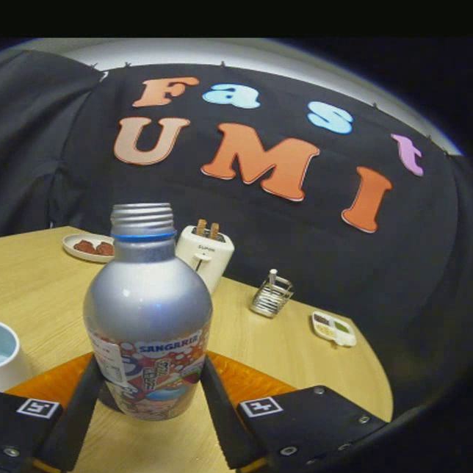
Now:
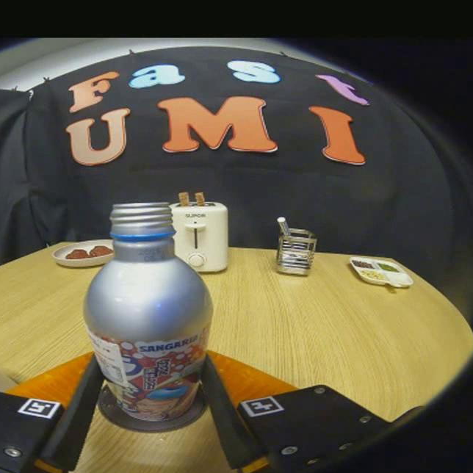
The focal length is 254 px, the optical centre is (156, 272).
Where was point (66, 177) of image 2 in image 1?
[97, 165]
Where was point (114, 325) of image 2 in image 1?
moved
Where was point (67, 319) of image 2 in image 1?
[70, 311]
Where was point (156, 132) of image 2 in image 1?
[202, 151]
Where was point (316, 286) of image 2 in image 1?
[275, 328]
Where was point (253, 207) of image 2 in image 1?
[252, 247]
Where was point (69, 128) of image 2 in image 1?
[124, 121]
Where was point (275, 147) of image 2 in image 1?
[301, 197]
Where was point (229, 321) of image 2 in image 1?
hidden
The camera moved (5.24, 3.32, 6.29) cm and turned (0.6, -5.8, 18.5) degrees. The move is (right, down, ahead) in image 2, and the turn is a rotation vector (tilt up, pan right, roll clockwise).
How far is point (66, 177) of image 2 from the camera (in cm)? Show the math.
In image 1: (97, 165)
Lens distortion: too large to triangulate
Estimated depth ≈ 89.3 cm
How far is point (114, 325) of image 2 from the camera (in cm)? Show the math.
In image 1: it moved, so can't triangulate
Estimated depth ≈ 8.2 cm
